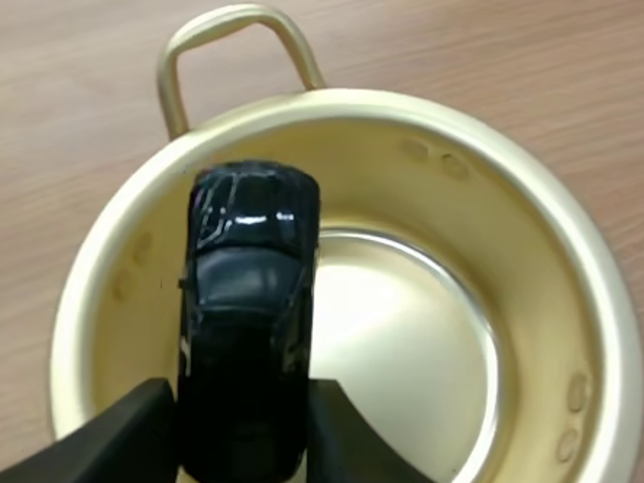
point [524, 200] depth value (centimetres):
17
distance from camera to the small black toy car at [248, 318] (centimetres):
10
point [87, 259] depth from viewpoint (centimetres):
17
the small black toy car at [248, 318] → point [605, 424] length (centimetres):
10
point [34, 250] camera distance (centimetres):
25
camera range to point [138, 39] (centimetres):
30
